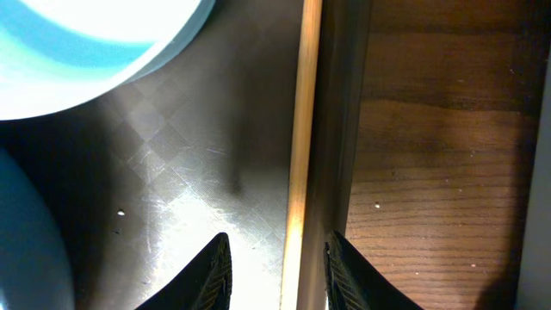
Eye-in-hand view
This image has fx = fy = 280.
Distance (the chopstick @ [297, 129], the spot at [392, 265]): 8cm.
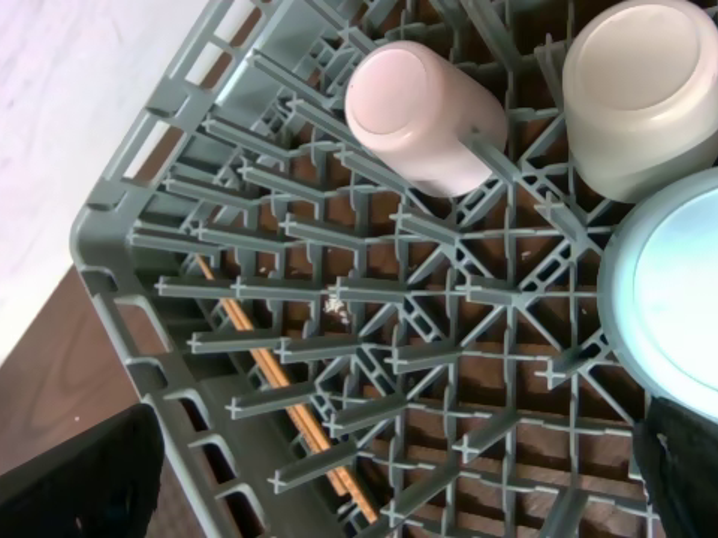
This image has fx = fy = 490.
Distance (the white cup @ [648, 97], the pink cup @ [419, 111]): 10cm.
